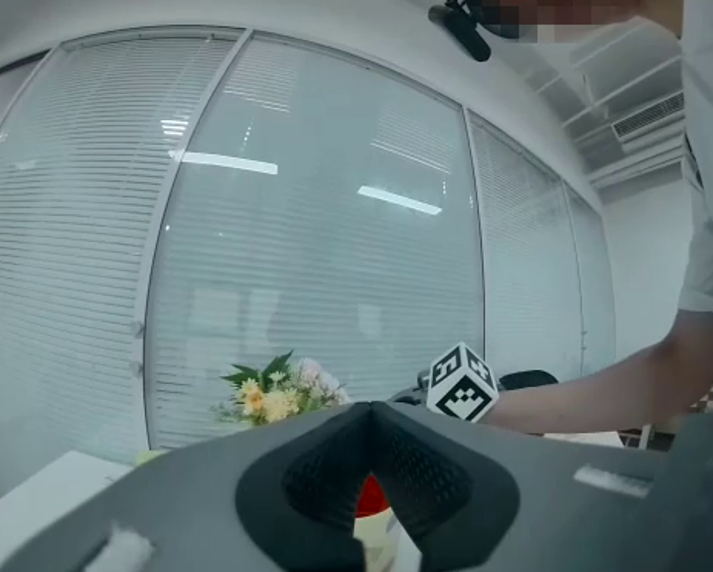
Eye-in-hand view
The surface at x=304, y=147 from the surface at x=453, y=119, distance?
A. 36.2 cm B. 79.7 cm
B. 79.7 cm
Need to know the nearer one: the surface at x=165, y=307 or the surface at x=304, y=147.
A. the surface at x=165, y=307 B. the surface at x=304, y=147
A. the surface at x=165, y=307
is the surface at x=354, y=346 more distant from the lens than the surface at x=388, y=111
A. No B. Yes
A. No
